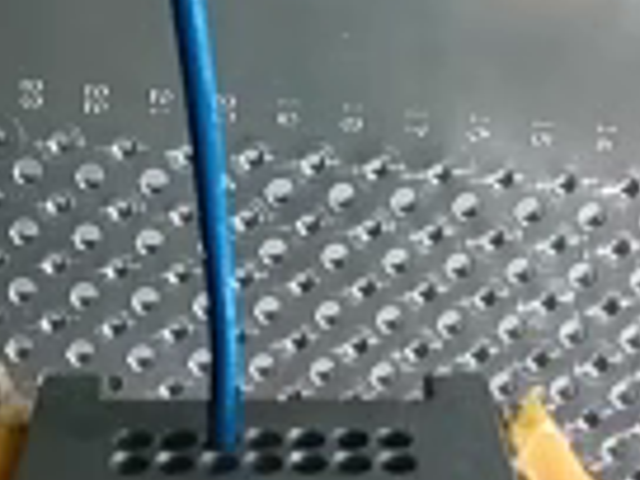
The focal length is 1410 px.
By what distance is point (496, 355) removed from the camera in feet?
1.538

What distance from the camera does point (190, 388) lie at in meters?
0.466

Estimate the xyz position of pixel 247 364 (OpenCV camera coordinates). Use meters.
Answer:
(-0.024, 0.041, 0.465)

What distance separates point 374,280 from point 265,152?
0.055 meters

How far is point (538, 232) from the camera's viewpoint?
45.7 cm

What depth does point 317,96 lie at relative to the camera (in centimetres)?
44.0

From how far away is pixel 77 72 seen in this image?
43.2cm

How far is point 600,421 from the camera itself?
0.479 metres

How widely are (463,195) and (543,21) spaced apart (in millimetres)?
59

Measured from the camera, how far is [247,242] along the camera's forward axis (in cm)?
45.2

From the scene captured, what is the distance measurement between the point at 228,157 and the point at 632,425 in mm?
163

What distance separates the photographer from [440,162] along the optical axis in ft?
1.471

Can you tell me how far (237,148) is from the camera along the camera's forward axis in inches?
17.42

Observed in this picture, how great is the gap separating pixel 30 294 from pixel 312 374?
0.096 metres

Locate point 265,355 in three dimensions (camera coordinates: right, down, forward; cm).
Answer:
(-1.8, 3.8, 46.4)

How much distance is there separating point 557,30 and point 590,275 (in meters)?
0.082

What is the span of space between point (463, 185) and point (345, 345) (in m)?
0.065

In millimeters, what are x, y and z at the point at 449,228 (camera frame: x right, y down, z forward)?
(41, -4, 455)
